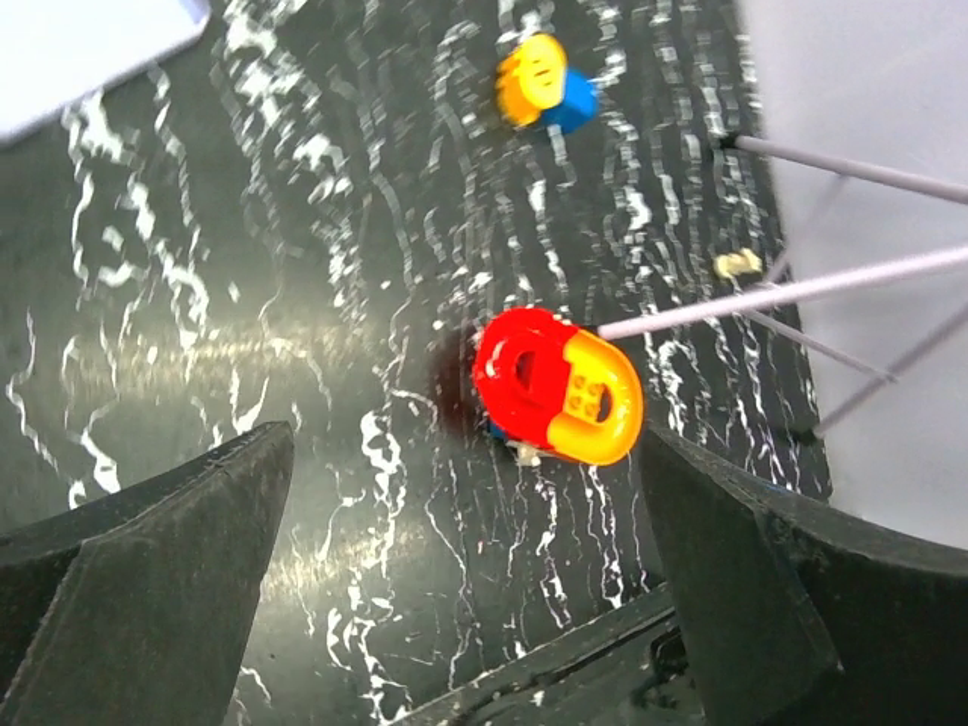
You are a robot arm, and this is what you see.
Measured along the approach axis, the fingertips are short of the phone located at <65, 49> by 264 mm.
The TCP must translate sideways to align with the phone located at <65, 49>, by 227 mm to the left.
